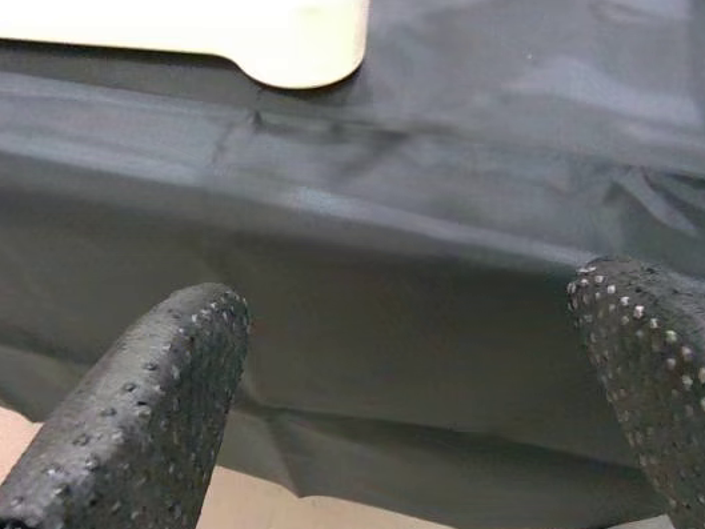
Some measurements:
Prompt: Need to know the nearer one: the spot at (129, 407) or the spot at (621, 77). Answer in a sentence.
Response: Out of the spot at (129, 407) and the spot at (621, 77), closest to the camera is the spot at (129, 407).

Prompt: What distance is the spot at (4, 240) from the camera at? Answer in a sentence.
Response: The estimated depth of the spot at (4, 240) from the camera is 24.2 cm.

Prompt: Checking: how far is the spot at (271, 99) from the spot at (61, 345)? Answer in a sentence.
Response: The spot at (271, 99) and the spot at (61, 345) sit about 20.8 cm from each other.

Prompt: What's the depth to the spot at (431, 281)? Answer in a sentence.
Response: The range from the camera to the spot at (431, 281) is 17.9 cm.

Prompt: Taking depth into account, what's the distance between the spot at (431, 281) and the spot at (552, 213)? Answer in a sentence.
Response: Taking depth into account, the spot at (431, 281) and the spot at (552, 213) are 4.5 cm apart.

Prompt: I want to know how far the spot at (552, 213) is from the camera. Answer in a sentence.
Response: The picture puts the spot at (552, 213) at a depth of 17.2 cm.

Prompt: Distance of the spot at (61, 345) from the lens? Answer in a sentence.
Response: Looking through the camera, the spot at (61, 345) is about 32.2 cm away.

